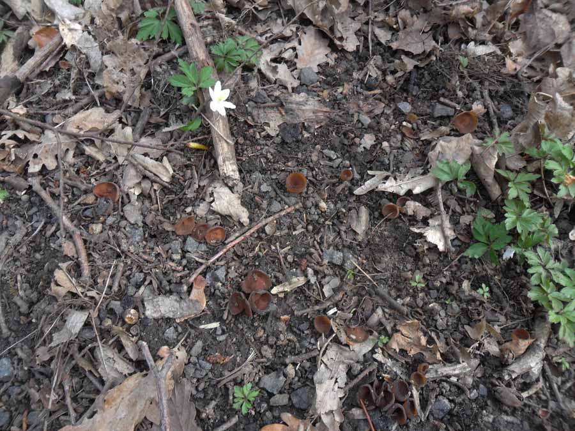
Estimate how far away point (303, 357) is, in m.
0.47
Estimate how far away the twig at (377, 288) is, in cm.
50.7
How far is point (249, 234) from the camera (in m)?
0.49
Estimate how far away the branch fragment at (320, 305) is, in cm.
46.5
